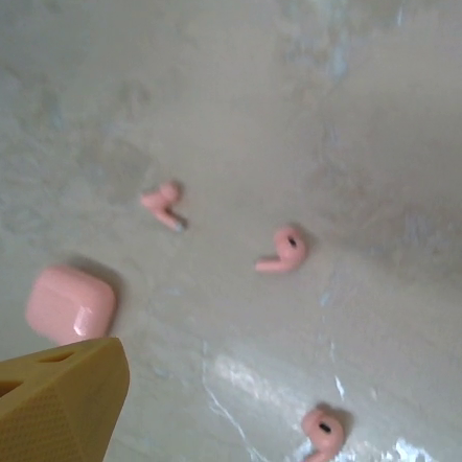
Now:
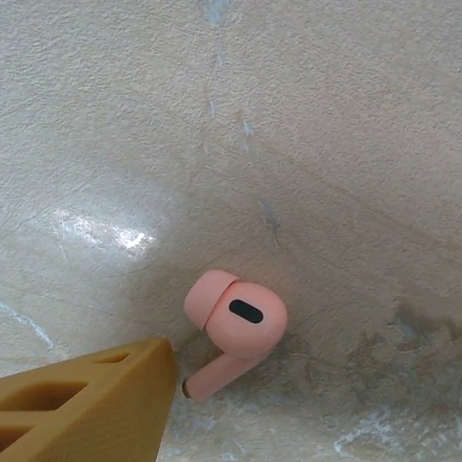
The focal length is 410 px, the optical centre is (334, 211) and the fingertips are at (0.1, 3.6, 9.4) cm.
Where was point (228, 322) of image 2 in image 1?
[318, 434]
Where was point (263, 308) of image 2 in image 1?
[331, 427]
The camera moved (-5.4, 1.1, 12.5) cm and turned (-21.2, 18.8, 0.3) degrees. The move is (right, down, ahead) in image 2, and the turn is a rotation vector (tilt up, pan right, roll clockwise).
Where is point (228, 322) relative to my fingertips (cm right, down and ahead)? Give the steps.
Same point in image 1: (318, 434)
Lens distortion: too large to triangulate
Depth by eye ≈ 8.4 cm
Right of the camera = (x - centre x) * depth / focal length = (228 - 334) * 8.4 / 410 = -2.2 cm
Down from the camera = (y - centre y) * depth / focal length = (322 - 211) * 8.4 / 410 = 2.3 cm
Offset = (right, down, depth) - fingertips = (-2.2, 2.3, 8.4) - (0.1, 3.6, 9.4) = (-2.3, -1.3, -1.0) cm
Between the fingers? maybe
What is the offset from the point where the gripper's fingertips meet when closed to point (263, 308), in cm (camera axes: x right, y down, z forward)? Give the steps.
Same point in image 1: (331, 427)
Lens distortion: small
Without the rotation = (331, 427) rotated by (21.2, -18.8, -0.3) degrees = (199, 264)
Parallax in x = 199 - 263 = -64 px
Pixels from centre = 199 - 334 = -135 px
Depth = (focal length * move right - pixels from centre * move ahead) / parallax = (410 * (-5.4) - (-135) * 12.5) / (-64) = (-2214 - (-1687.5)) / (-64) = -526.5 / (-64) = 8.2 cm
Right of the camera = (x - centre x) * depth / focal length = (263 - 334) * 8.2 / 410 = -1.4 cm
Down from the camera = (y - centre y) * depth / focal length = (308 - 211) * 8.2 / 410 = 1.9 cm
Offset = (right, down, depth) - fingertips = (-1.4, 1.9, 8.2) - (0.1, 3.6, 9.4) = (-1.5, -1.7, -1.2) cm
Between the fingers? no
